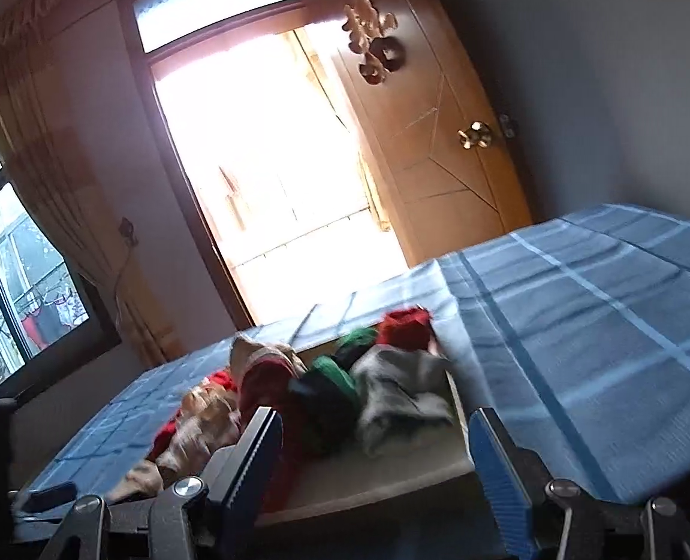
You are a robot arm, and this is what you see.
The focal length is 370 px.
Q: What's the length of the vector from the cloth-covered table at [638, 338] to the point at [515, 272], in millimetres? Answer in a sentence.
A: From the cloth-covered table at [638, 338] to the point at [515, 272] it is 242 millimetres.
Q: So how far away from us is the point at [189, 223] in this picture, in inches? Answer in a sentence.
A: The distance between the lens and the point at [189, 223] is 54.8 inches.
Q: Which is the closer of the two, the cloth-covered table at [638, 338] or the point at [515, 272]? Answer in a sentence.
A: Out of the cloth-covered table at [638, 338] and the point at [515, 272], closest to the camera is the cloth-covered table at [638, 338].
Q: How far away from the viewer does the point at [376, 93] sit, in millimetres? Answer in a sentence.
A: In this image, the depth of the point at [376, 93] is roughly 1192 millimetres.
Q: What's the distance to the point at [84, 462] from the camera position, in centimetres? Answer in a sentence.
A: From the lens, the point at [84, 462] is about 42.6 centimetres away.
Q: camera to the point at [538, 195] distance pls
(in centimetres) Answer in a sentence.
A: The point at [538, 195] appears at a camera distance of 78.7 centimetres.
